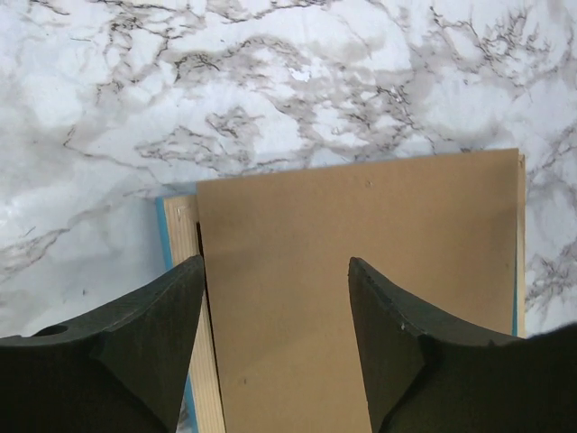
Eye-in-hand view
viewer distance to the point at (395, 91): 10.7 in.
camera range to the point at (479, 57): 12.7 in.
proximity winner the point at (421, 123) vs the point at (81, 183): The point at (81, 183).
